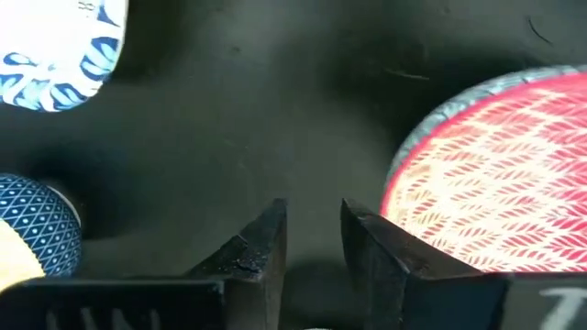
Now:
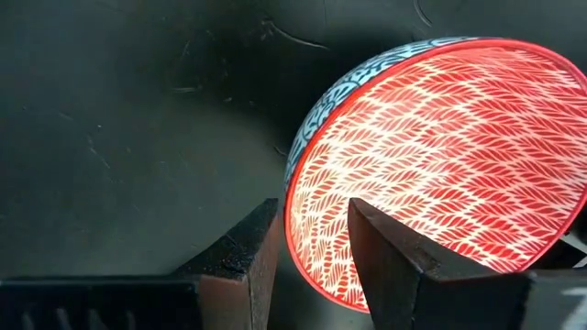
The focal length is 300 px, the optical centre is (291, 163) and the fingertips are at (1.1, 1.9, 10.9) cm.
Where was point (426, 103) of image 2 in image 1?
[544, 126]
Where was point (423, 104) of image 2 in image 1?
[540, 128]
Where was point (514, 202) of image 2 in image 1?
out of view
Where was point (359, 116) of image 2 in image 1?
[464, 139]
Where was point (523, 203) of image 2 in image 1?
out of view
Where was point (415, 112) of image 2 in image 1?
[532, 135]
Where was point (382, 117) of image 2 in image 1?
[490, 140]
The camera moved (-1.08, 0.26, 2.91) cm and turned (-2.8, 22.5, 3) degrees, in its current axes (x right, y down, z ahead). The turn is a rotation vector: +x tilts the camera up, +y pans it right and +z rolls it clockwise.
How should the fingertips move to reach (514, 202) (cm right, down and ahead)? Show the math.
Match in image 1: out of view, so can't triangulate
Estimated depth: about 13.8 cm
Right of the camera = (x - centre x) * depth / focal length = (514 - 291) * 13.8 / 300 = 10.3 cm
Down from the camera = (y - centre y) * depth / focal length = (202 - 163) * 13.8 / 300 = 1.8 cm
From the fingertips = (right, down, depth) - fingertips = (10.3, 1.8, 13.8) - (1.1, 1.9, 10.9) = (9.2, -0.1, 2.9) cm
Between the fingers? no
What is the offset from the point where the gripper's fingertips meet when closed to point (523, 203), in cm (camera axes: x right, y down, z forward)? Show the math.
Match in image 1: out of view, so can't triangulate
Estimated depth: about 13.7 cm
Right of the camera = (x - centre x) * depth / focal length = (523 - 291) * 13.7 / 300 = 10.6 cm
Down from the camera = (y - centre y) * depth / focal length = (203 - 163) * 13.7 / 300 = 1.8 cm
From the fingertips = (right, down, depth) - fingertips = (10.6, 1.8, 13.7) - (1.1, 1.9, 10.9) = (9.5, -0.1, 2.8) cm
Between the fingers? no
